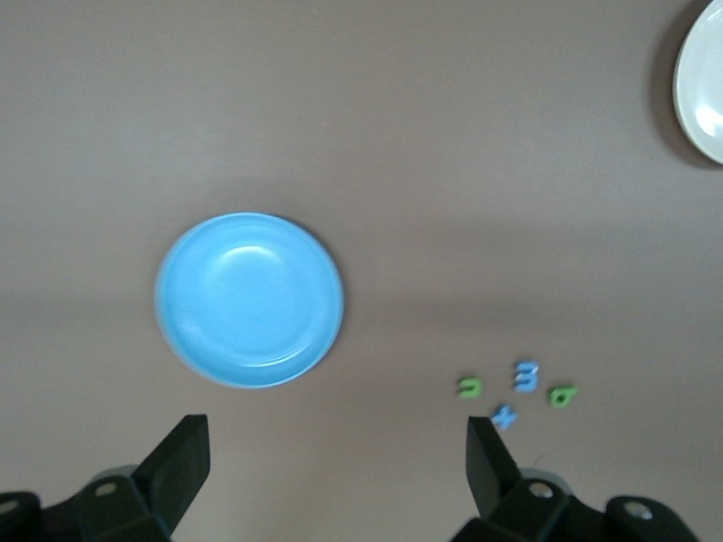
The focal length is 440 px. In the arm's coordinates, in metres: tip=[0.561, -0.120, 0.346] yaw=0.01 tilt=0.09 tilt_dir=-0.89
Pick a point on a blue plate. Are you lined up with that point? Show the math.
Blue plate: at (250, 296)
Spot straight below the gripper: (338, 285)
Gap right in the picture ≈ -0.101 m
Gap up in the picture ≈ -0.013 m
Picture right, in the arm's axes = (cos(yaw), sin(yaw)) = (cos(0.01), sin(0.01)) = (1.000, 0.010)
Picture up, in the arm's axes = (-sin(yaw), cos(yaw)) = (-0.010, 1.000)
Move = gap right * picture right + gap up * picture up = -0.101 * (1.000, 0.010) + (-0.013) * (-0.010, 1.000) = (-0.101, -0.014) m
Target = tip + move = (0.561, -0.120) + (-0.101, -0.014) = (0.460, -0.134) m
Distance to move = sqrt((-0.101)^2 + (-0.014)^2) = 0.102 m
Lined up (within 0.02 m)? 0.102 >= 0.02, so no
